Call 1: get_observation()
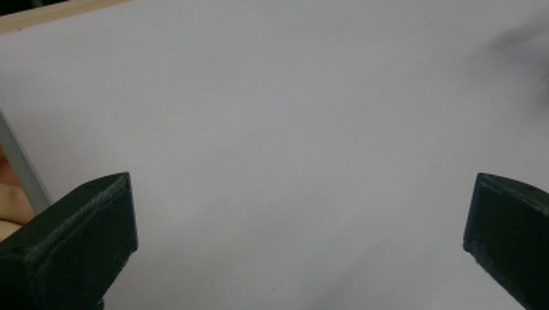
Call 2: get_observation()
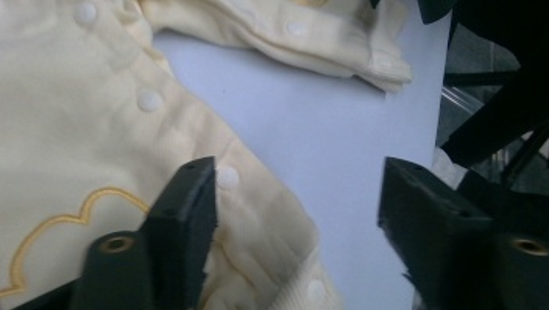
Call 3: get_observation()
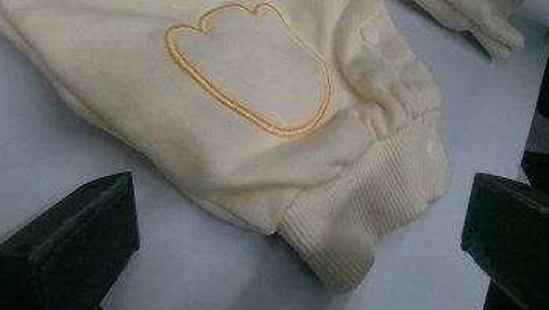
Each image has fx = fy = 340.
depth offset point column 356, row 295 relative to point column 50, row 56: 31mm
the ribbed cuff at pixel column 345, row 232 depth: 113mm
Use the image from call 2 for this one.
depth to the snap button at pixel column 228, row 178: 131mm
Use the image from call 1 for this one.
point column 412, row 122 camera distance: 287mm
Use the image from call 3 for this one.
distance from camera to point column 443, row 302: 135mm
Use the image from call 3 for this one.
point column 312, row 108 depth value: 121mm
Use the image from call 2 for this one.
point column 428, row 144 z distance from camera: 221mm
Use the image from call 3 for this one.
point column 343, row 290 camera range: 109mm
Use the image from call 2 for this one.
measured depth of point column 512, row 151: 1278mm
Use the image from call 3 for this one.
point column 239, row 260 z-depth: 108mm
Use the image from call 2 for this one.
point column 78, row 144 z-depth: 126mm
